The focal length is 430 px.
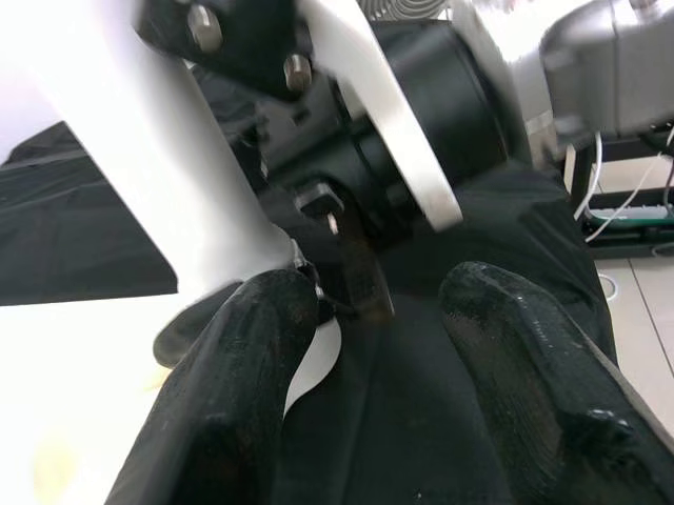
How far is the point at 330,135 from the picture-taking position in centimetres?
11.8

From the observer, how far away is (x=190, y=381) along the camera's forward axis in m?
0.062

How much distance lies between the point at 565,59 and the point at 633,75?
0.059ft

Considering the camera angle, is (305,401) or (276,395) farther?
(305,401)

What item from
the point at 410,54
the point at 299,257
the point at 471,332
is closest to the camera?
the point at 471,332

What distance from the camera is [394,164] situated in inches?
4.63

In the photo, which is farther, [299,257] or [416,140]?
[299,257]

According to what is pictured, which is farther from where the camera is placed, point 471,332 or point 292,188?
point 292,188

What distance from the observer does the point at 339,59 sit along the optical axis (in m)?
0.099

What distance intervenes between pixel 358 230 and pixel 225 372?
0.071 meters

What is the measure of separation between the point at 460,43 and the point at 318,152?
0.155 ft

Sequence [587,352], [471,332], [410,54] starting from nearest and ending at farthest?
[587,352] < [471,332] < [410,54]

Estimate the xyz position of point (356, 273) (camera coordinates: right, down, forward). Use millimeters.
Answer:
(5, 6, 123)

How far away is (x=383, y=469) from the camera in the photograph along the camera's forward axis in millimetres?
144

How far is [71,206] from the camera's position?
0.324m

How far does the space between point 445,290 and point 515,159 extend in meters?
0.052

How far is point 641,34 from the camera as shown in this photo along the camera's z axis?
0.325 ft

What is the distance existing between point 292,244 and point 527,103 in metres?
0.094

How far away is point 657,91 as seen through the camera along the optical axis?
108 mm

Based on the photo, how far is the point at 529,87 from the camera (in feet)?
0.353

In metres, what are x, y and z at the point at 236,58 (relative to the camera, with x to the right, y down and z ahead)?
(-0.023, -0.043, 0.095)

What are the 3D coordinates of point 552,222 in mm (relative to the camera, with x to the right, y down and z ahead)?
(96, -14, 194)
